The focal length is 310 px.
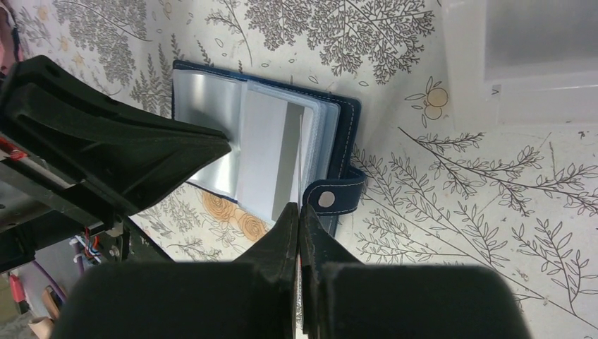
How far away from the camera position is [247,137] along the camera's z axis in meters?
0.213

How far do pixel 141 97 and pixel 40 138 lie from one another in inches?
5.35

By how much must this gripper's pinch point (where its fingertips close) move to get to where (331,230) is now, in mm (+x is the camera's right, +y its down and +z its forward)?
(22, 22, 63)

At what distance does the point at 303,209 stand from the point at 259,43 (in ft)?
0.414

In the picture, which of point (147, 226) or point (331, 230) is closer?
point (331, 230)

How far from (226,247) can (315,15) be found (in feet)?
0.672

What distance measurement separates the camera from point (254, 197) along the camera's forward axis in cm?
22.3

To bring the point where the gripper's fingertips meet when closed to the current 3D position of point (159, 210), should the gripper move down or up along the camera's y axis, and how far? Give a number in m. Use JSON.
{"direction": "down", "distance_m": 0.021}

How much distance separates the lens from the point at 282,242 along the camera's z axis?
9.4cm

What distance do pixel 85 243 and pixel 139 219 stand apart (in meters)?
0.162

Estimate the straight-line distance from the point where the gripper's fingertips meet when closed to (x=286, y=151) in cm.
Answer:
5.7

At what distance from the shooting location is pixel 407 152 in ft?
0.566

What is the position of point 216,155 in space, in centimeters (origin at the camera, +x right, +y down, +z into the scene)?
(-6.4, -1.3, 22.6)

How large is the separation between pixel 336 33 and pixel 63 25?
316 millimetres

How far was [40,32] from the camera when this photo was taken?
0.347 m

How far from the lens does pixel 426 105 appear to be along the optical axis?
0.161 meters

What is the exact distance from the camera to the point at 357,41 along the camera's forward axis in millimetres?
170

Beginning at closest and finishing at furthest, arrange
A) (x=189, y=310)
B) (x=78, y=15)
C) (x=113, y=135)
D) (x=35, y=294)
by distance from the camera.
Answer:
(x=189, y=310)
(x=113, y=135)
(x=78, y=15)
(x=35, y=294)

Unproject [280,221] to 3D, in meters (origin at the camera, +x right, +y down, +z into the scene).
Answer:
(-0.008, 0.018, 0.115)

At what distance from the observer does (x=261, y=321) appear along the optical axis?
4.2cm

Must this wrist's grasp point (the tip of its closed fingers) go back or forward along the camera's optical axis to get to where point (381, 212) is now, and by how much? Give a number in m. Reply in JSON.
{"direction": "forward", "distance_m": 0.041}

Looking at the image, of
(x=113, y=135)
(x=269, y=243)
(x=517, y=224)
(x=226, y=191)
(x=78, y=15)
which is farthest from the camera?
(x=78, y=15)

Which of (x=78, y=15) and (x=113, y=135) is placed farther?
(x=78, y=15)

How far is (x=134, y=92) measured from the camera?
28.7 cm

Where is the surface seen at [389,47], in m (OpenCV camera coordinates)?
(0.047, -0.067, 0.162)

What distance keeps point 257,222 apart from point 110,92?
20.8 cm

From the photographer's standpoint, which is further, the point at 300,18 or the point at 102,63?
the point at 102,63
